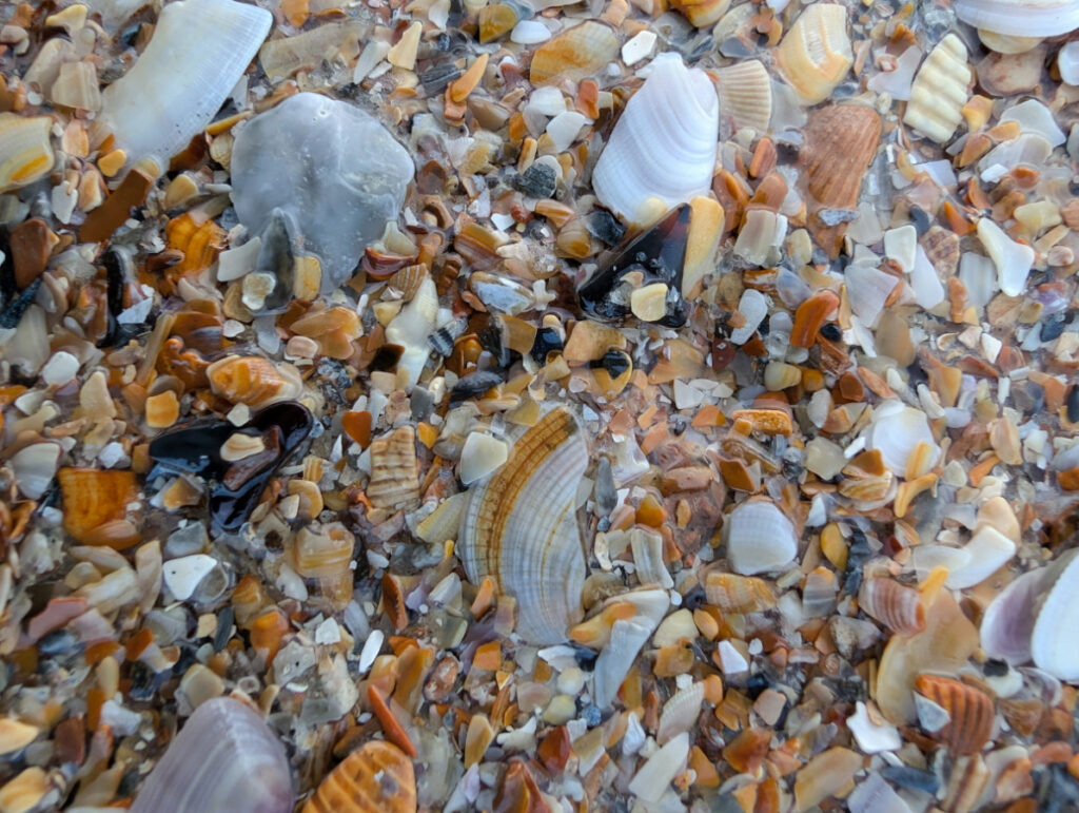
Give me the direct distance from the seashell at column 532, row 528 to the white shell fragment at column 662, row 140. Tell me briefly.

About 1.8 inches apart.

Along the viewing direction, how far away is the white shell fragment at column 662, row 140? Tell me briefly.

Close to 4.9 inches.

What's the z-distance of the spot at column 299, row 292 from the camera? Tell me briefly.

4.6 inches or so.

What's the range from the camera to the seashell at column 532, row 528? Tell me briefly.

Estimated at 4.5 inches.

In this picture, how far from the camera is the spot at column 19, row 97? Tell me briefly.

Looks like 4.5 inches.

